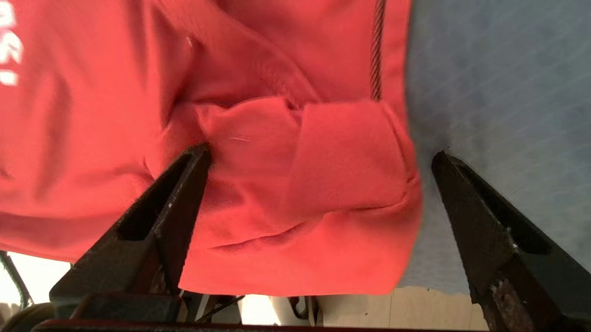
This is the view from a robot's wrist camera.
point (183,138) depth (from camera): 126 mm
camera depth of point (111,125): 140 mm
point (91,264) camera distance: 69 mm
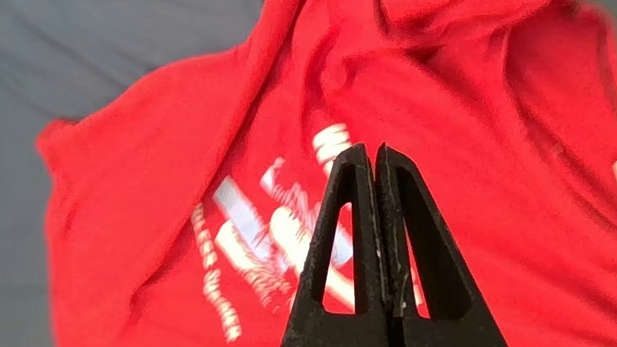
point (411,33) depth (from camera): 319 mm
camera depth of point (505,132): 310 mm
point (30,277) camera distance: 556 mm
